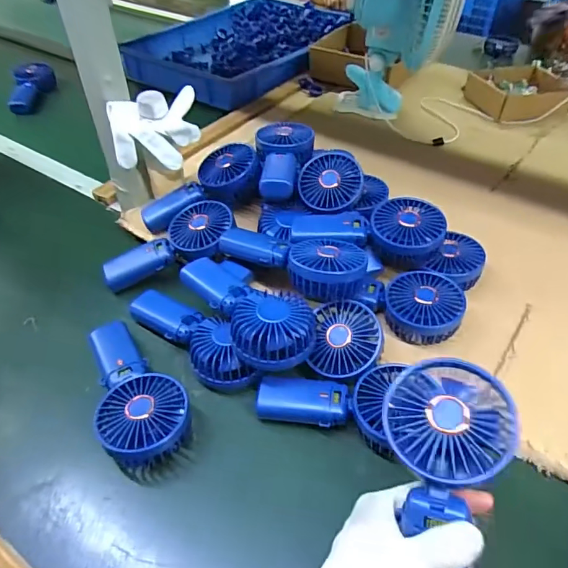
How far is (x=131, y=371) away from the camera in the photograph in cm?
48.2

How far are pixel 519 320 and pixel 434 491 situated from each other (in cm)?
31.6

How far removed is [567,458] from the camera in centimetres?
43.2

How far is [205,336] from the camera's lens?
19.80 inches

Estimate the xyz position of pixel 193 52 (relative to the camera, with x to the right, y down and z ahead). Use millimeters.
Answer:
(-232, -592, 1178)

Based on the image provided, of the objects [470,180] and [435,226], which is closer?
[435,226]

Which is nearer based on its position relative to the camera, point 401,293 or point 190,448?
point 190,448

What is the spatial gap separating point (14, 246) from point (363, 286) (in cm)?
52.9

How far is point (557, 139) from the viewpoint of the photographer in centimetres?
85.1

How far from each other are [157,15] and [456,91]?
0.985m

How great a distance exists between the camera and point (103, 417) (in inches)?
17.24

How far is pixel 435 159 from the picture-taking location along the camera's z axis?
807 millimetres

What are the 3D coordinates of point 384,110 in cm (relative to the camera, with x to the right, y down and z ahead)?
(20.1, -34.5, 91.8)

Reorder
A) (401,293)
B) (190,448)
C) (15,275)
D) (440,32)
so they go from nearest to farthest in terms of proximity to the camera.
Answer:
(190,448)
(401,293)
(15,275)
(440,32)

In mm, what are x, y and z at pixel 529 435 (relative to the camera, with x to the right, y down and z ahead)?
(239, 148, 448)

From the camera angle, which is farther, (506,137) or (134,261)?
(506,137)

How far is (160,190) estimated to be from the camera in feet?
2.205

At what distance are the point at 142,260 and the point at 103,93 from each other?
0.210 meters

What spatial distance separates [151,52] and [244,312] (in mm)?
919

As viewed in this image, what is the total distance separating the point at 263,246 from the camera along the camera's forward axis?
1.810 feet

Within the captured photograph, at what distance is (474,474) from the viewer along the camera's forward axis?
29.6 centimetres

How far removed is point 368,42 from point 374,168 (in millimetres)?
257

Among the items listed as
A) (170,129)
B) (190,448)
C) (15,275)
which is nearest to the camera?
(190,448)
